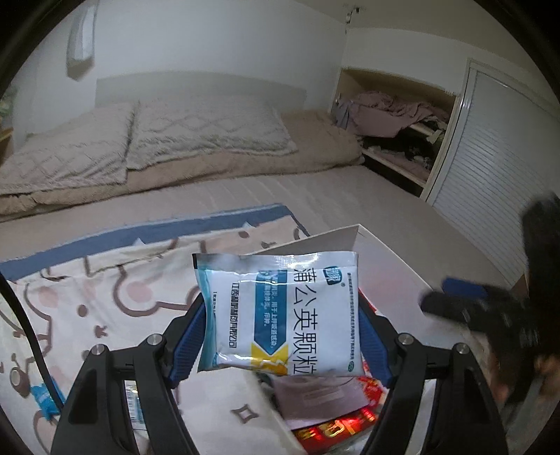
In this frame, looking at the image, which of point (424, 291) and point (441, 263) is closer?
point (424, 291)

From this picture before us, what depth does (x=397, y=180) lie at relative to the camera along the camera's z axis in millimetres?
1025

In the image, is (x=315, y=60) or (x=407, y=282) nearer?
(x=407, y=282)

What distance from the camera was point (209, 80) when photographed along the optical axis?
788 mm

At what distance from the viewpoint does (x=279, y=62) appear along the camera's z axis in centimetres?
88.2

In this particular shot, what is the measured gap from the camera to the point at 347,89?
3.767ft

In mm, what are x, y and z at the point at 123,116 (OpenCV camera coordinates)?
(-592, -473, 560)

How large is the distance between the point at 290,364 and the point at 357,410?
16.7 centimetres

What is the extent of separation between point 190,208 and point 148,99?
66.7 centimetres

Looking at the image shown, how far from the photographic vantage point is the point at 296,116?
109.6 cm

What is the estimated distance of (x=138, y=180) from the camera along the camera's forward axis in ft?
1.845

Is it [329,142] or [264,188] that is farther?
[329,142]

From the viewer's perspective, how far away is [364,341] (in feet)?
0.279

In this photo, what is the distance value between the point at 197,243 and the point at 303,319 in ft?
1.079

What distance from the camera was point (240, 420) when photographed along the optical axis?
190mm

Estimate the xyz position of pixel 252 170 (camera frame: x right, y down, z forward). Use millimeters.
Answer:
(-96, -259, 771)

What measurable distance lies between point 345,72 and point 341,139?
0.571 meters

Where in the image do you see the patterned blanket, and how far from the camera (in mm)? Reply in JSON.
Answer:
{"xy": [105, 298], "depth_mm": 265}
